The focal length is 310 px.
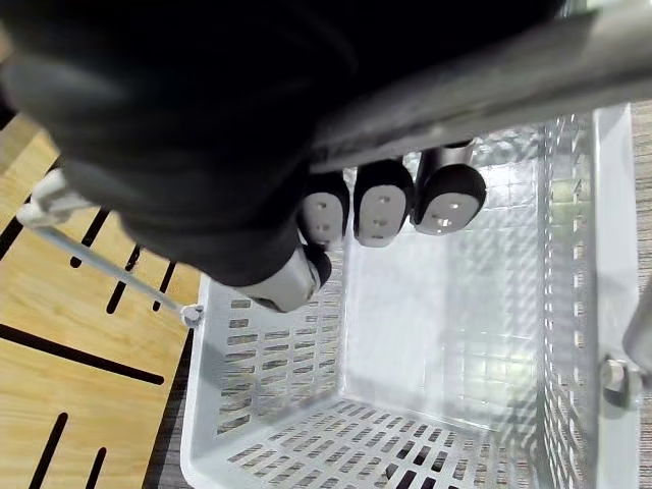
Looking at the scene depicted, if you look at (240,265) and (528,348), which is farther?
(528,348)

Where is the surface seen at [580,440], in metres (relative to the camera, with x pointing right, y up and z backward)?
(0.146, -0.103, -0.167)

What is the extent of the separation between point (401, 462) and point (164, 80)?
0.295 m

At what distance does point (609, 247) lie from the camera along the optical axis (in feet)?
0.408

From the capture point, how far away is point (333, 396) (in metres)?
0.356

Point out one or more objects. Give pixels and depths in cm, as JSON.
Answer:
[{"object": "bar", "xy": [489, 86], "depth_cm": 4.6}]

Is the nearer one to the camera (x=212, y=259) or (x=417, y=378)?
(x=212, y=259)

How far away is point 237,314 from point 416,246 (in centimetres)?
21.5

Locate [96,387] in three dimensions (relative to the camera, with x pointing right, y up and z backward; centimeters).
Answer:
(-38.4, -22.8, -53.1)

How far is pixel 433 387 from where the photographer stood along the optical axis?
0.329 metres

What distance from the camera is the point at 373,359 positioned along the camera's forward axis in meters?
0.367

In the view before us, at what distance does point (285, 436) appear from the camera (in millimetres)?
278

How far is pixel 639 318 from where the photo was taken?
9.3 cm

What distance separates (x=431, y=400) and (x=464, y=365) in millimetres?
52

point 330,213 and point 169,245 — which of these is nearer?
point 169,245

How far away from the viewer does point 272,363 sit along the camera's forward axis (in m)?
0.298

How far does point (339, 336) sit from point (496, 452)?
0.184 metres

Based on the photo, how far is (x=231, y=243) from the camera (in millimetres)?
67
